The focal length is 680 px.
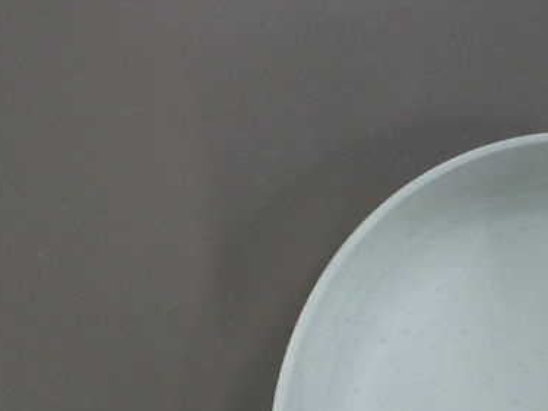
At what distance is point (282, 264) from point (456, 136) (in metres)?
0.073

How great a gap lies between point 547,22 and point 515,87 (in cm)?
2.6

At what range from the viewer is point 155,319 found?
0.212 metres

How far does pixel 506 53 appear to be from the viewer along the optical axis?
0.239 meters

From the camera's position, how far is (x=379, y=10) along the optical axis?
0.233 meters

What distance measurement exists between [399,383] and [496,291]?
0.141 feet

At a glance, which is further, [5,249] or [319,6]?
[319,6]

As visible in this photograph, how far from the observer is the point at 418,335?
0.222 meters

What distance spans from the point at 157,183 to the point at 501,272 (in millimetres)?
114

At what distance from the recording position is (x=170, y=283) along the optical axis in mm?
214

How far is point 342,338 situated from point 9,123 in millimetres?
124

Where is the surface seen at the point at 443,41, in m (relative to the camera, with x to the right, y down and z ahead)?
(0.057, -0.056, 0.236)

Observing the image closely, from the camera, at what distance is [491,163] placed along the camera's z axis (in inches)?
8.43

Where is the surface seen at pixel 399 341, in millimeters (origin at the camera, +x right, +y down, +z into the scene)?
(39, 43, 221)

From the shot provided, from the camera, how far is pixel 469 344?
8.85 inches

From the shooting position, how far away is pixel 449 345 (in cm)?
22.4

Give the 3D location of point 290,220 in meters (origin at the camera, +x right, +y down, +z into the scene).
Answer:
(0.005, 0.005, 0.222)

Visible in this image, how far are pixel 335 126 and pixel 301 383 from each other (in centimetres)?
8.3

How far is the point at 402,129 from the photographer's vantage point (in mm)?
231

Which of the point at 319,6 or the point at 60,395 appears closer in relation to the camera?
the point at 60,395
